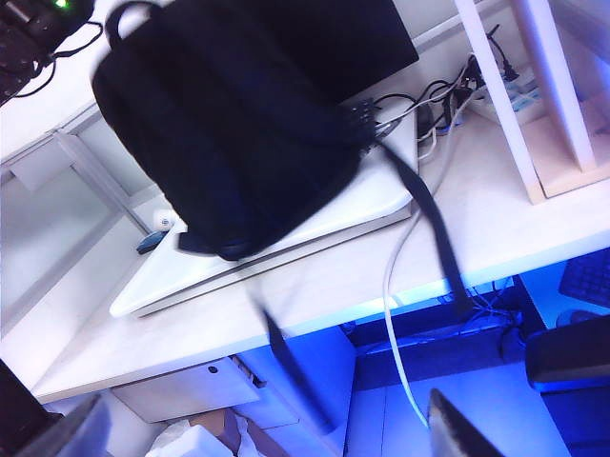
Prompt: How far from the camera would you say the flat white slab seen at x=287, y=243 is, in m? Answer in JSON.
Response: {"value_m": 0.763}

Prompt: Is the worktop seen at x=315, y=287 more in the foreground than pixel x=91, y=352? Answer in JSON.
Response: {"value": true}

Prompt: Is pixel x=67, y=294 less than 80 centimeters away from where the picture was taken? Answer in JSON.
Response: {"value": false}

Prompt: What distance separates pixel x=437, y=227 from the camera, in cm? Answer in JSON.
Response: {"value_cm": 64.1}

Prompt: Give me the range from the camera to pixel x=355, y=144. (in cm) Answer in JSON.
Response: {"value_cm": 80.3}

